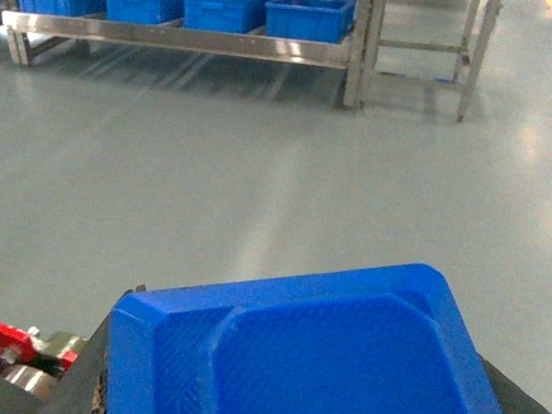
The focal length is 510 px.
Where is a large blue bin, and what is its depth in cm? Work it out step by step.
Location: (339, 377)
Edge pixels: (108, 375), (486, 375)
Apparent span = 486 - 108 = 378 px
Real span ≈ 4.8 cm
Depth = focal length × real span / apparent span = 510 × 4.8 / 378 = 6.5 cm
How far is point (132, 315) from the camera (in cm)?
6.8
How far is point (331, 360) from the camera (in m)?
0.064
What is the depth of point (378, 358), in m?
0.064
